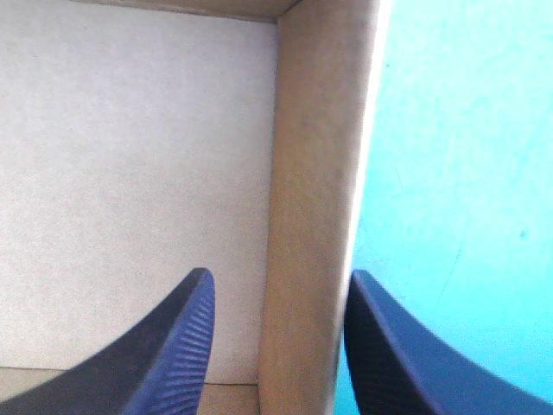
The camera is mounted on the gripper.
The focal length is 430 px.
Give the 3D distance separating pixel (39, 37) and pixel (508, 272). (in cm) 25.5 cm
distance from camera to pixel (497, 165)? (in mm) Depth: 223 mm.
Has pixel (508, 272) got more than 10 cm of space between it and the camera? Yes
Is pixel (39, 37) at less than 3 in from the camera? No
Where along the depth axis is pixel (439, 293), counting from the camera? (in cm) Depth: 22.9 cm.
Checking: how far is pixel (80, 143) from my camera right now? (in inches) Somewhere near 7.6 in.
